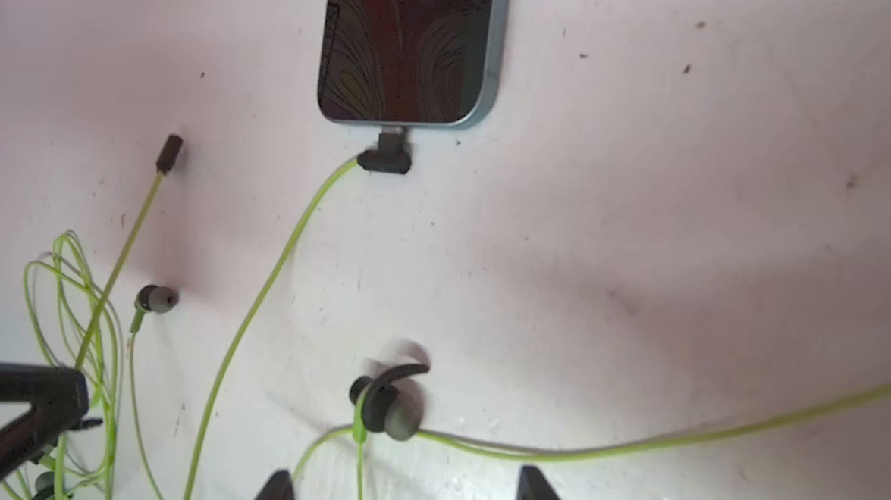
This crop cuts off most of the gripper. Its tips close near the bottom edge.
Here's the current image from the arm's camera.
What move in the plane perpendicular to the gripper's axis makes the tool tip face the plug at <384, 159> head-on? Tell me briefly.

Roughly 1.0 centimetres left and 2.3 centimetres up.

What is the remaining forward travel for the fingers to reach the plug at <384, 159>? Tell me briefly.

The plug at <384, 159>: 10.2 centimetres.

